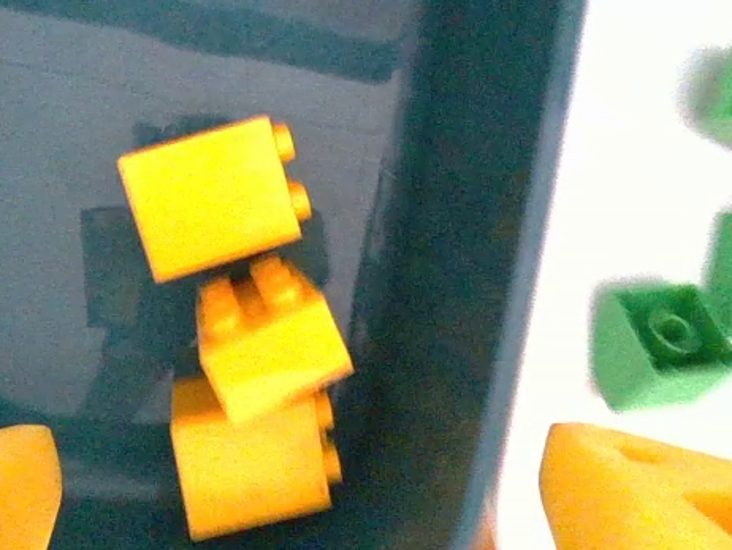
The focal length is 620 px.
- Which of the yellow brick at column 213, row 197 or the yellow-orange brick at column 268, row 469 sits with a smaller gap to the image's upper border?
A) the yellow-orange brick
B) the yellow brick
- B
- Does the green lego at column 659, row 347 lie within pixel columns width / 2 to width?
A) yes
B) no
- A
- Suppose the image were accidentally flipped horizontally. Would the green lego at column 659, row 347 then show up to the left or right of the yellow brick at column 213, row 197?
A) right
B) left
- B
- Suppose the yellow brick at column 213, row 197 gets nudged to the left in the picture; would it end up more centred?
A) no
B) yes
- A
